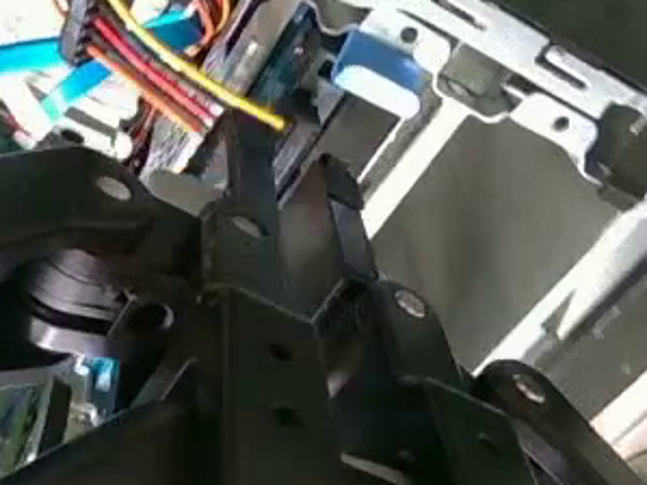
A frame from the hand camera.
What distance separates the point at (470, 128) from the camera in m?
Answer: 0.300 m
What distance separates the point at (59, 349) from the camera in m?
Answer: 0.103 m
What distance separates the point at (351, 260) from the camera in m?
Answer: 0.135 m
What distance separates the point at (358, 371) from the camera in m?
Answer: 0.119 m
What distance separates the point at (81, 72) from the camera in m?
Answer: 0.248 m
